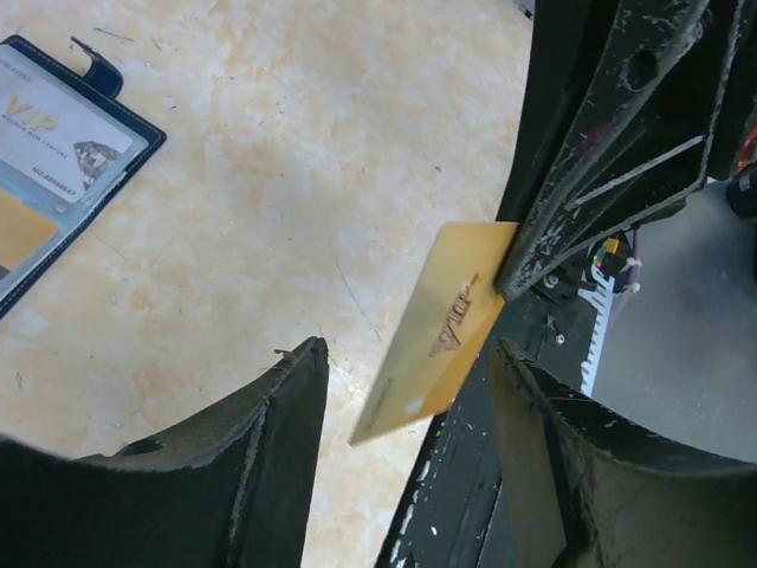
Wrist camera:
(1) Should the hand be moved left or right to match up with the card holder at x=13, y=170?
Solution: Easy: left.
(2) Would the hand remain short of the gold credit card at x=455, y=302 following a 3 cm forward move along its axis?
Solution: No
(3) Is the gold credit card at x=455, y=302 right of the gripper or left of it?
Solution: I'm going with right.
(4) In the direction the gripper is pointing, how far off is the card holder at x=13, y=170?
Solution: About 14.8 cm, forward only.
